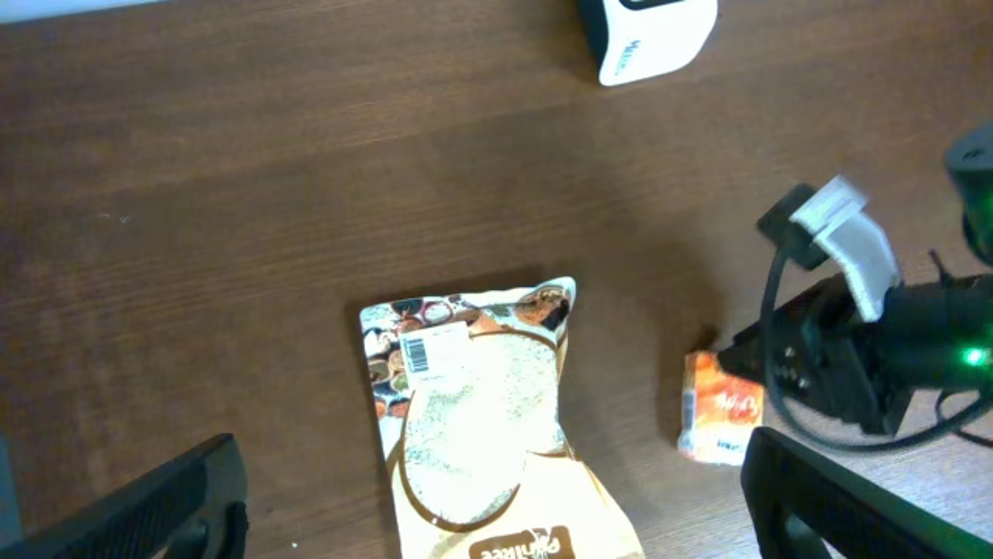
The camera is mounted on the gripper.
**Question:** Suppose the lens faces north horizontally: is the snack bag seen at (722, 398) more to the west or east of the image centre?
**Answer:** east

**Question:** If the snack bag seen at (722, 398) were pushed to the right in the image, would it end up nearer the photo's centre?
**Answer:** no

